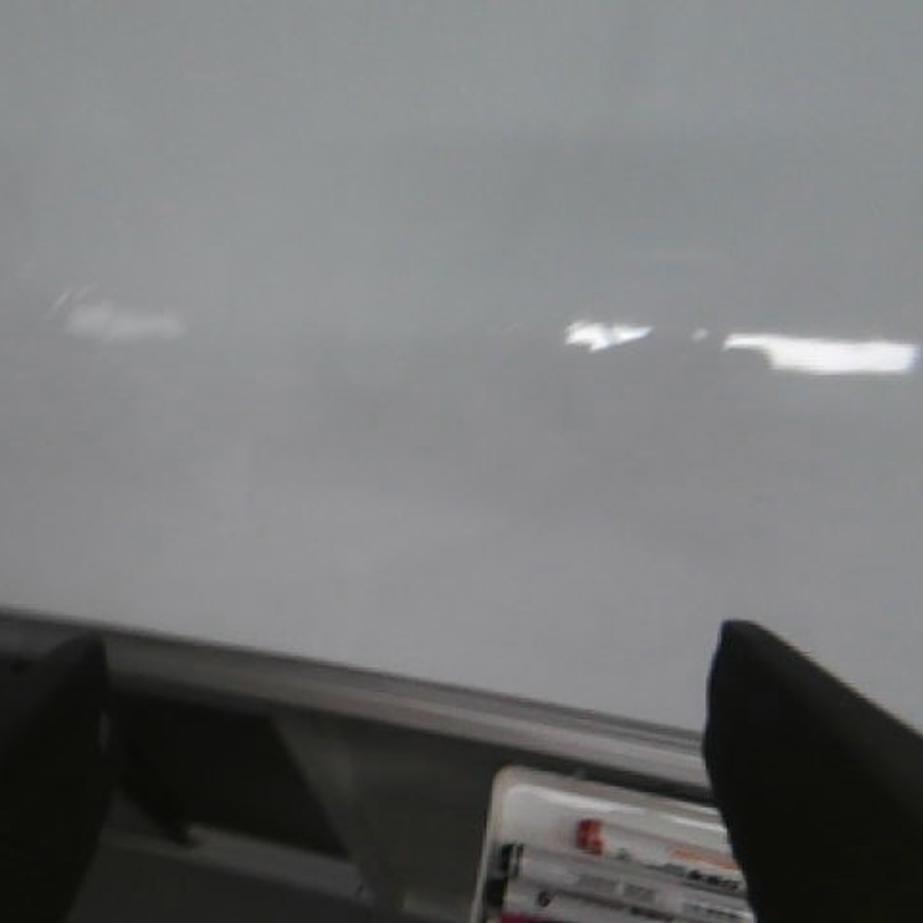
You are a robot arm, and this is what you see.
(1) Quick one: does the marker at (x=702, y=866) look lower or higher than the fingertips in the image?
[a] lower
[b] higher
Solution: a
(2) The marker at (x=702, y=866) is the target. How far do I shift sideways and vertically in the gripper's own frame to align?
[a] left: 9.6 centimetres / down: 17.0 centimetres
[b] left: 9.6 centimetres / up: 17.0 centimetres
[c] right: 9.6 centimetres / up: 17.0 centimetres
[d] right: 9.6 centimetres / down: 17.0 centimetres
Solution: d
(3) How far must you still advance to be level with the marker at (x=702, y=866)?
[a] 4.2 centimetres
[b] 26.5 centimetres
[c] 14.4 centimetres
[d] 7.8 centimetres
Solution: c
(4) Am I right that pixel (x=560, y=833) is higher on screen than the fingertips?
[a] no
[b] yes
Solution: a
